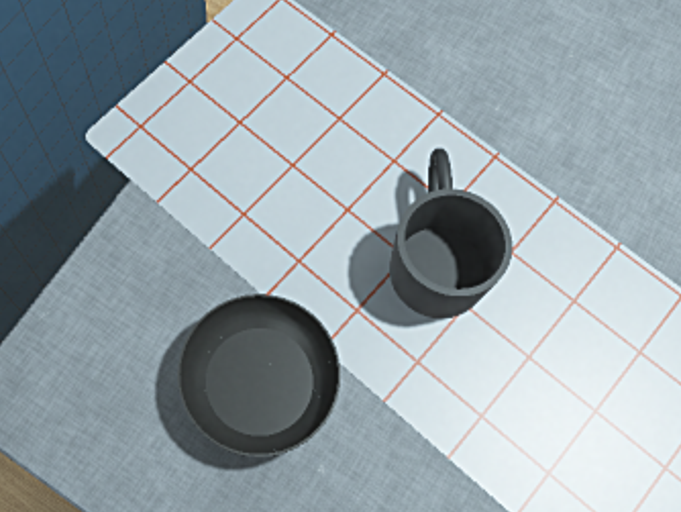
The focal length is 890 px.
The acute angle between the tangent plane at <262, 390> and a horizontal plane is 0 degrees.
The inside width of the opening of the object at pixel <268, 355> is 10.1 cm.
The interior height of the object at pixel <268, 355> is 2.5 cm.
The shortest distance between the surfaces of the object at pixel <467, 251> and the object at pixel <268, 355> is 6.0 cm.
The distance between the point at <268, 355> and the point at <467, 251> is 15.9 cm.
